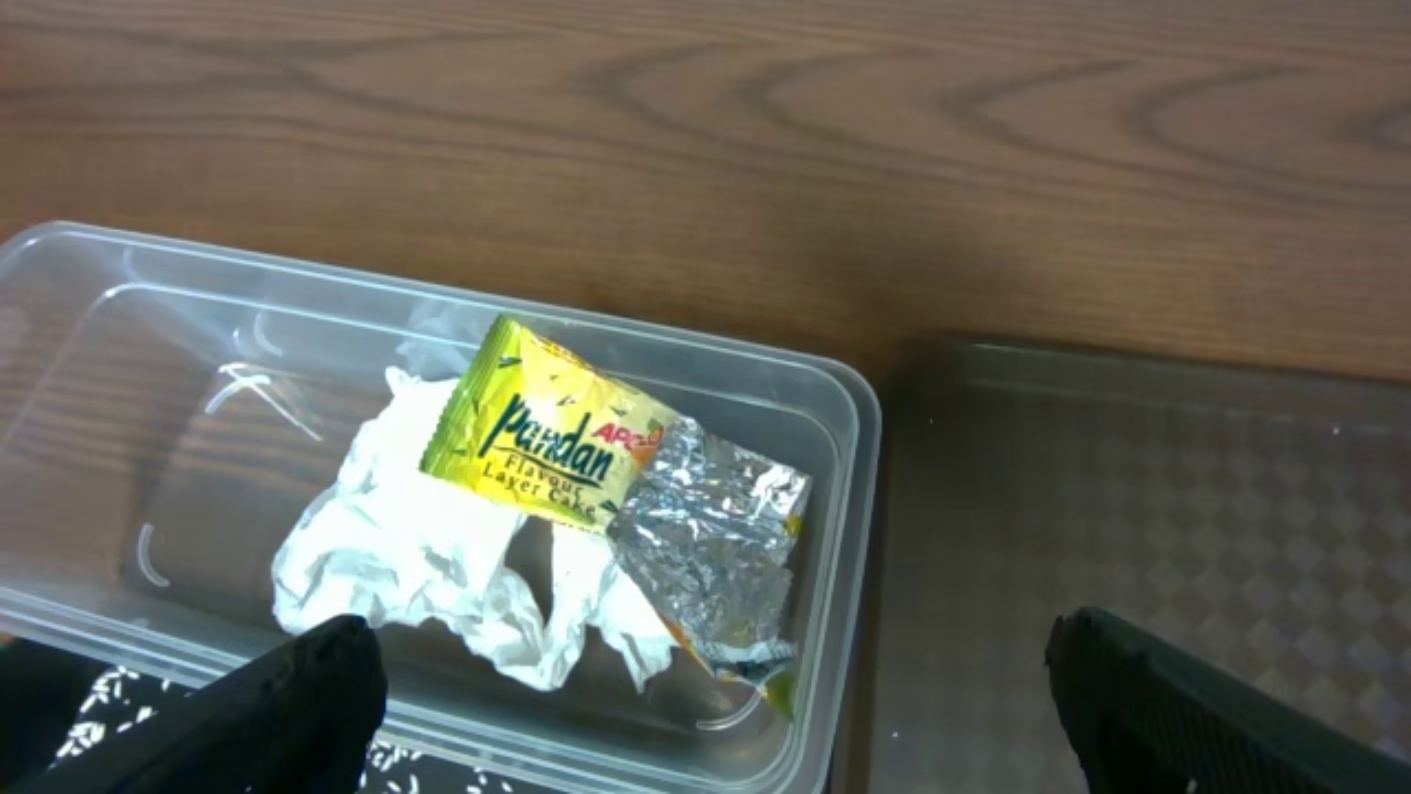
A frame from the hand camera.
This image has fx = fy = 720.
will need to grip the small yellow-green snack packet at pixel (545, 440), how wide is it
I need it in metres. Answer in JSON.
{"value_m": 0.064}

